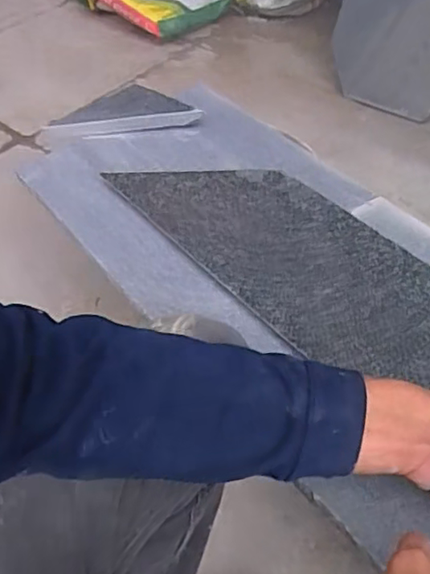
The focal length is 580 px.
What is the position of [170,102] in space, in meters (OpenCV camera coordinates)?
(-0.066, -0.282, 0.879)

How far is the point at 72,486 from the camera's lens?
42.5cm

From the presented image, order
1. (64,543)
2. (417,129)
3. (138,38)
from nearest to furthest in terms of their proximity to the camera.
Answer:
(64,543) → (417,129) → (138,38)

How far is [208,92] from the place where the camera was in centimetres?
95.6

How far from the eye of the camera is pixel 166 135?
873 mm

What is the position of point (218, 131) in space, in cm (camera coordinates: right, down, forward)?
(0.6, -23.7, 87.1)

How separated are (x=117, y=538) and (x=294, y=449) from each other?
0.154m

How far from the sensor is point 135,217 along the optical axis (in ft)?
2.419

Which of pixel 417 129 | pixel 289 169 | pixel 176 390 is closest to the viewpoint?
pixel 176 390

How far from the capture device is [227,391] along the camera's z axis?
356 mm

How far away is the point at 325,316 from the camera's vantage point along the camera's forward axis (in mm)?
582

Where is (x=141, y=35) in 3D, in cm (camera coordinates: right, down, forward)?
(-24.4, -84.4, 193.1)

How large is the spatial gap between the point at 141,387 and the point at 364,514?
0.243 meters

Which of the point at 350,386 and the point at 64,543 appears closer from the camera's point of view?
the point at 350,386

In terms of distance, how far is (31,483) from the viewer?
0.428 meters

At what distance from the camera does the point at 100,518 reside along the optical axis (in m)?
0.423

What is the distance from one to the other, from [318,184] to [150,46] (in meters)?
1.388

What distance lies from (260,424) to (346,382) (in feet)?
0.202

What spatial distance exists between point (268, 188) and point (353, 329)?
0.240 meters

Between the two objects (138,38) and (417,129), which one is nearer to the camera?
(417,129)

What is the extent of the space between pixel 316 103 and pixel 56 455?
1313 millimetres

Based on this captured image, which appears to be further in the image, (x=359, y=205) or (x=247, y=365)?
(x=359, y=205)

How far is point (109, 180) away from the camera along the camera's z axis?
30.89 inches
